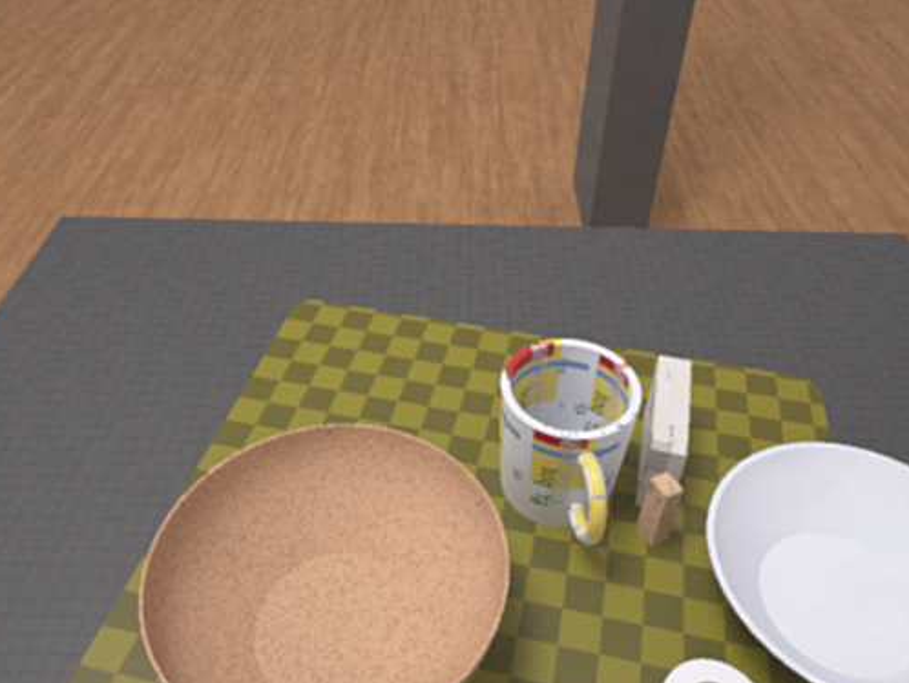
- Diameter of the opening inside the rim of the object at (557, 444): 7.6 cm
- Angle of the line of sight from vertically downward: 48°
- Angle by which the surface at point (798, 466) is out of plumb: 38°
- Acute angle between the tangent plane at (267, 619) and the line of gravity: 89°
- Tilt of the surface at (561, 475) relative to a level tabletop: 87°
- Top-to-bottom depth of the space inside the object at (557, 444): 9.1 cm
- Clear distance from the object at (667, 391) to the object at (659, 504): 1.0 cm
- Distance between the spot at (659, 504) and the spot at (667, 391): 8.4 cm
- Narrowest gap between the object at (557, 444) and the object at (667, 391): 1.4 cm
